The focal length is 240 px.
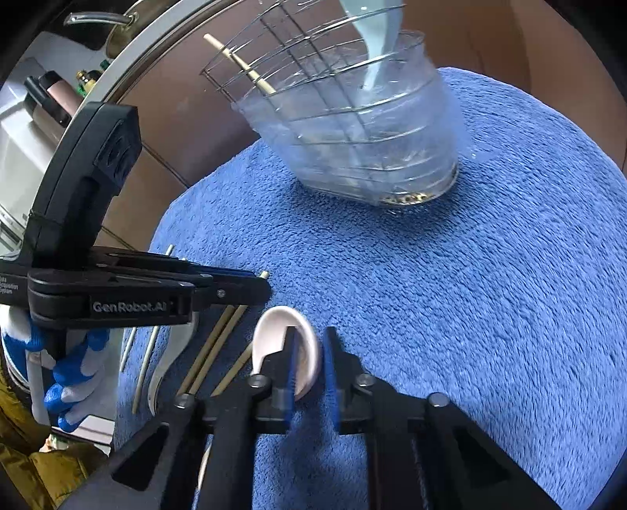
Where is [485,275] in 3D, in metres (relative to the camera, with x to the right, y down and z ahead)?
(0.075, 0.001, 0.083)

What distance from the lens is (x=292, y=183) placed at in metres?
0.191

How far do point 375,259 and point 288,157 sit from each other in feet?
0.321

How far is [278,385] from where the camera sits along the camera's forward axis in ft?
0.265

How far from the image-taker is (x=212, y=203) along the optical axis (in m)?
0.259

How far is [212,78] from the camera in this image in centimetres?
32.2

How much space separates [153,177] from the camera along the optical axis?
42.8 cm

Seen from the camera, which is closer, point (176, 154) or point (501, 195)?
point (501, 195)

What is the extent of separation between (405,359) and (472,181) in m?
0.104

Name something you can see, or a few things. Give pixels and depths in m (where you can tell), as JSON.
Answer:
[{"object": "chopstick", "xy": [239, 63]}, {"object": "pink spoon", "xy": [274, 334]}, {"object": "chopsticks", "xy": [220, 345]}, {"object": "white spoon", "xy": [173, 353], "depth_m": 0.155}]

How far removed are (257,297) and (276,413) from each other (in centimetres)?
7.9

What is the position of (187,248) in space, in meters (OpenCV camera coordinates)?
(-0.130, -0.027, 0.232)

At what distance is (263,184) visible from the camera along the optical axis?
0.214 meters

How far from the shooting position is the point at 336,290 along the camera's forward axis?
4.66 inches

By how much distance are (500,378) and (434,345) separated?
0.104 feet

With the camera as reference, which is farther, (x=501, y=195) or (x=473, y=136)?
(x=473, y=136)

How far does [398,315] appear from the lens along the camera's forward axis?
9.6cm

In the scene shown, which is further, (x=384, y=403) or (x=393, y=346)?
(x=393, y=346)
